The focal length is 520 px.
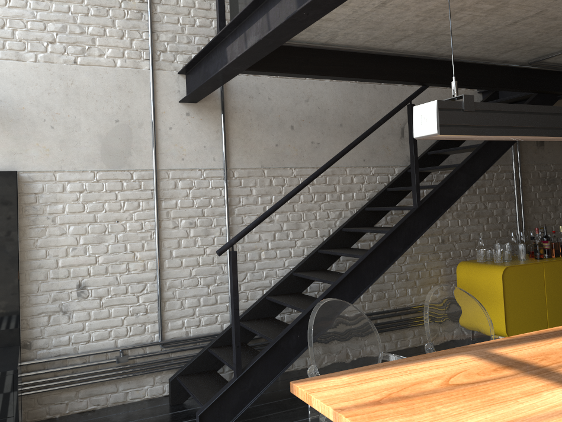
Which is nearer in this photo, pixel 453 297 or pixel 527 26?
pixel 453 297

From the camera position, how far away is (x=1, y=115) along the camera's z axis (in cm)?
358

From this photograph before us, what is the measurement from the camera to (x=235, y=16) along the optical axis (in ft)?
9.57

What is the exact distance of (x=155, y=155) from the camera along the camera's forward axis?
158 inches

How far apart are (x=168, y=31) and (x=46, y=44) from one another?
0.92 metres

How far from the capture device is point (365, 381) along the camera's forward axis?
6.67 feet

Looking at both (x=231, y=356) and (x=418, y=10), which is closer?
(x=418, y=10)

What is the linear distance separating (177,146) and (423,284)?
107 inches

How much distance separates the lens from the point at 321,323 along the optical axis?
2.50 m

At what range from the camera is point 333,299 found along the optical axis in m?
2.60

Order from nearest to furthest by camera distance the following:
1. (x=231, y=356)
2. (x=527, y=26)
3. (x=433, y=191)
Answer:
(x=527, y=26) → (x=231, y=356) → (x=433, y=191)

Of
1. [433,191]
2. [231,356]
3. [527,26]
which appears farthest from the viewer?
[433,191]

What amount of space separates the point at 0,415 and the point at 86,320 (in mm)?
930

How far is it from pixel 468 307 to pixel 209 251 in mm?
2107

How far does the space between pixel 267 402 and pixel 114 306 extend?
132 centimetres

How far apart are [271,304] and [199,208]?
95 centimetres

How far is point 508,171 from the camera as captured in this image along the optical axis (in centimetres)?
567

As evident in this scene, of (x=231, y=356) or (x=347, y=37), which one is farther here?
(x=231, y=356)

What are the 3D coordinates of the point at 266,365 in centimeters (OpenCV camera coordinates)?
(-10, 99, 343)

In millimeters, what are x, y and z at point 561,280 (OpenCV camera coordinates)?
(2634, 650, 5025)

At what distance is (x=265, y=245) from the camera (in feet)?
14.5

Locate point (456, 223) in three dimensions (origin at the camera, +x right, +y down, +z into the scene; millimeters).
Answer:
(1775, 119, 5336)

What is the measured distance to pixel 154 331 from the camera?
4.04 m
